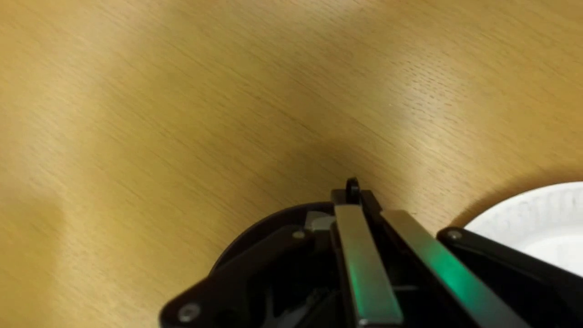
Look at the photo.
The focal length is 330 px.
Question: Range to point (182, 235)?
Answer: 278 millimeters

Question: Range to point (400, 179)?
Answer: 259 millimeters

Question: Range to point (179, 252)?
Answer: 278 millimeters

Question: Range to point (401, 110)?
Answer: 258 millimeters

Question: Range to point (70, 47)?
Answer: 289 millimeters

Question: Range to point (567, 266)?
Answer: 246 millimeters

